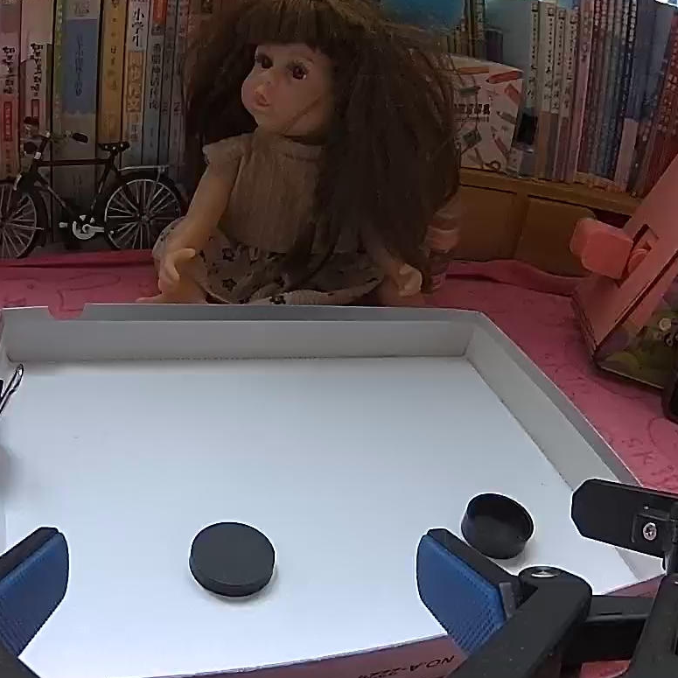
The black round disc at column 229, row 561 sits 24.9 cm from the camera.
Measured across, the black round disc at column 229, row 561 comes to 3.3 cm.
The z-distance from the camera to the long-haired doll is 38.5 cm.
